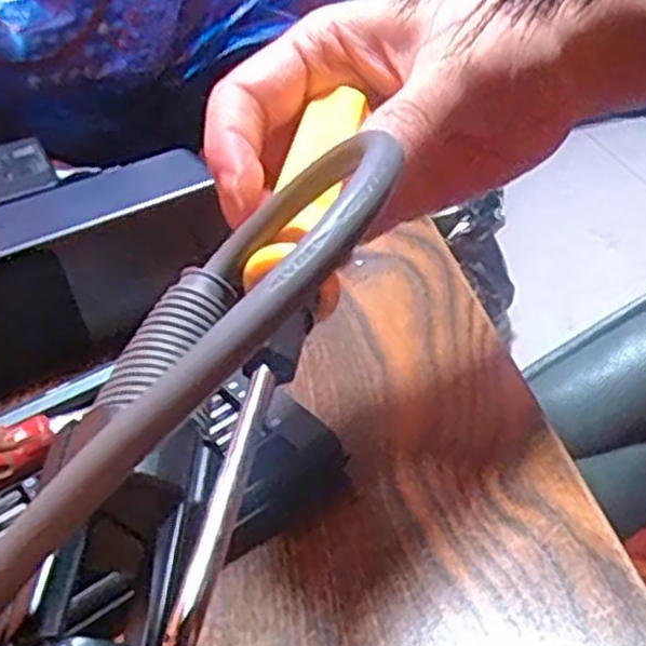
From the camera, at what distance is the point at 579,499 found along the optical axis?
239mm

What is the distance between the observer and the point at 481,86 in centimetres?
21.4

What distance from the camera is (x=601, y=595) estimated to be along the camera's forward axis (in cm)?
21.2

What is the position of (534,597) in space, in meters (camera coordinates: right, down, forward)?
(0.056, 0.073, 0.215)

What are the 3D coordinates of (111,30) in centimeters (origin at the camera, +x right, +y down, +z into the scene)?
(-10.2, -14.2, 41.2)

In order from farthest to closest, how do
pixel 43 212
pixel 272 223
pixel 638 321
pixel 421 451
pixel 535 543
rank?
pixel 638 321, pixel 43 212, pixel 421 451, pixel 535 543, pixel 272 223

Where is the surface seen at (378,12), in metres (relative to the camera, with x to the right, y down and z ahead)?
(0.016, -0.086, 0.230)

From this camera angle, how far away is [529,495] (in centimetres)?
24.3

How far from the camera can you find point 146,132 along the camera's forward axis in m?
0.431

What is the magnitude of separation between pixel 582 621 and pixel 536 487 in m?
0.047

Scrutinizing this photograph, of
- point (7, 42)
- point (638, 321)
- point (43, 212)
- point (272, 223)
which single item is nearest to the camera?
point (272, 223)

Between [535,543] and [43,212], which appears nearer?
[535,543]

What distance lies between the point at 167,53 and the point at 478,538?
29.0 centimetres

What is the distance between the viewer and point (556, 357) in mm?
540

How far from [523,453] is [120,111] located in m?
0.275

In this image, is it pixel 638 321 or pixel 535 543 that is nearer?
pixel 535 543

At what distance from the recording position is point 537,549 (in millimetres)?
228

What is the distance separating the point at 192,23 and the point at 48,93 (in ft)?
0.265

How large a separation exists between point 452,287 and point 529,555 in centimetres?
13.5

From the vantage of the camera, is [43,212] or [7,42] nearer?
[43,212]

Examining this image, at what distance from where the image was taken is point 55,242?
31.4 cm

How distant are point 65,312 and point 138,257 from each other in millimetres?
38

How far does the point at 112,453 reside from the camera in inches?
4.30
